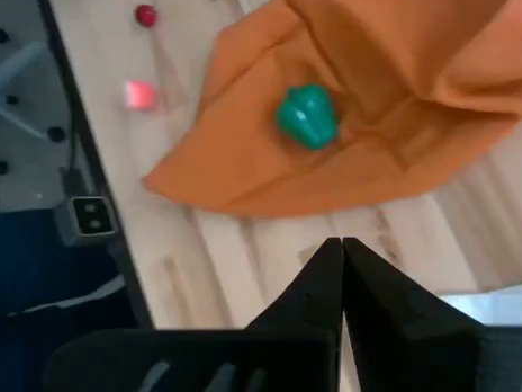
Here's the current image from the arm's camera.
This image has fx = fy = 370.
Question: Which direction, left or right, would the green pepper at pixel [305, 114] need to go to end up on the other side of the red ball as seen by the camera?
Options: right | left
Answer: left

Question: In a mirror-image copy of this photo, is the green pepper at pixel [305, 114] to the left or right of the red ball?
Options: right | left
Answer: left

Question: Which of the red ball or the green pepper at pixel [305, 114] has the larger y coordinate if y increases upward in the image?
Options: the green pepper | the red ball
Answer: the red ball

